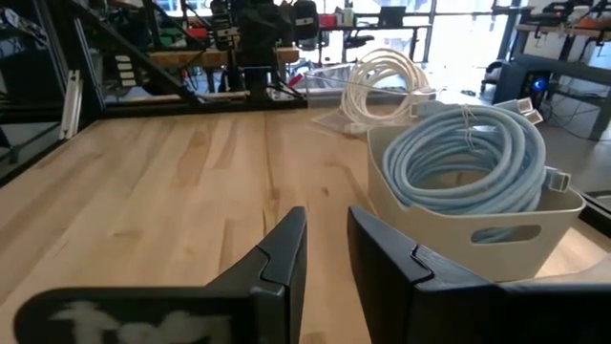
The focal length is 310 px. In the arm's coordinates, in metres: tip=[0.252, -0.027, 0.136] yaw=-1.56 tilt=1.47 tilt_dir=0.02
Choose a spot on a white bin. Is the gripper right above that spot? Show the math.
White bin: at (510, 261)
Spot straight below the gripper: below the image
Offset right in the image ≈ 0.155 m
Offset up in the image ≈ 0.107 m
Image right, in the arm's axes = (cos(yaw), sin(yaw)) = (cos(-1.56), sin(-1.56)) = (0.011, -1.000)
Image up, in the arm's axes = (-sin(yaw), cos(yaw)) = (1.000, 0.011)
Move = offset right × image right + offset up × image up = 0.155 × (0.011, -1.000) + 0.107 × (1.000, 0.011) = (0.109, -0.154) m
New position = tip + move = (0.252, -0.027) + (0.109, -0.154) = (0.361, -0.181) m
Distance to move = √(0.109² + (-0.154)²) = 0.189 m
Lined up (within 0.02 m)? 0.189 ≥ 0.02, so no
